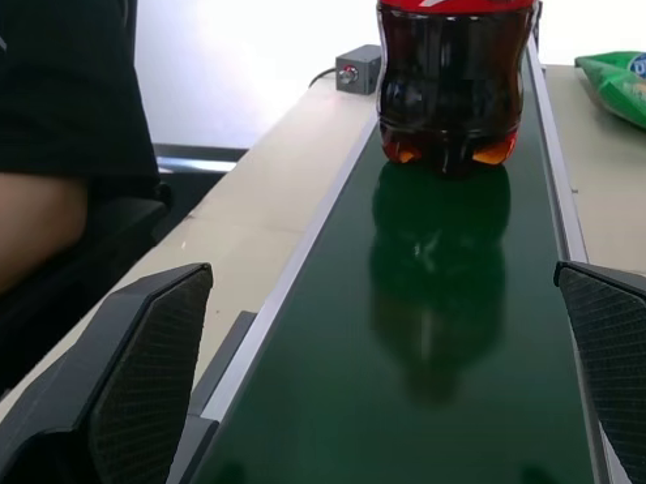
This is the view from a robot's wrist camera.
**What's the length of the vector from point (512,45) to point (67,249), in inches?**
15.8 in

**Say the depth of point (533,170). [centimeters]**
23.7 cm

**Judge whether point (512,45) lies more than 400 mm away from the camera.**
nope

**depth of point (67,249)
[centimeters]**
45.7 cm

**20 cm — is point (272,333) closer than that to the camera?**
yep

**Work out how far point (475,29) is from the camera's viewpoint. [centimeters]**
19.8 cm

